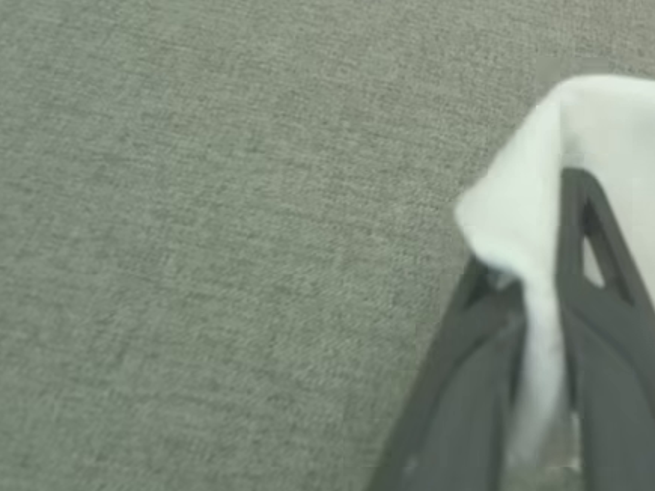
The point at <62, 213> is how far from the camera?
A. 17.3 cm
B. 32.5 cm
A. 17.3 cm
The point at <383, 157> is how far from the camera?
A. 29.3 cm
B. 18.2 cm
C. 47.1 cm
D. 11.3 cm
B. 18.2 cm
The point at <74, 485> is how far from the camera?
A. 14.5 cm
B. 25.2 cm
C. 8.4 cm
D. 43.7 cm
A. 14.5 cm
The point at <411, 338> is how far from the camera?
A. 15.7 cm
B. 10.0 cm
A. 15.7 cm
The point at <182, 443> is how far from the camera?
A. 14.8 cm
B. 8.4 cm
A. 14.8 cm
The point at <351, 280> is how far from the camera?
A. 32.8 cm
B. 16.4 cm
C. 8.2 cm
B. 16.4 cm
